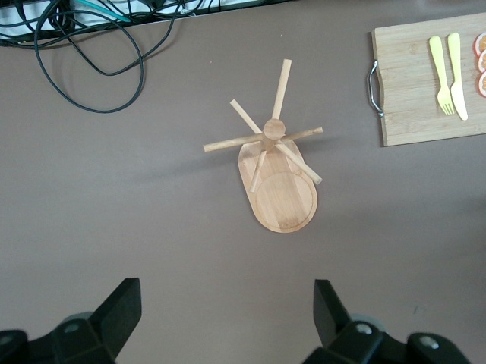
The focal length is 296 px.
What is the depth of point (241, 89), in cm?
61.5
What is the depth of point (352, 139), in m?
0.61
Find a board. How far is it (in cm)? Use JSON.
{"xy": [414, 84], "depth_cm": 59.0}
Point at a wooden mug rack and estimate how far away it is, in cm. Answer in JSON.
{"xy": [277, 170], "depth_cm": 61.2}
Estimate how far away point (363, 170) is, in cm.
61.8
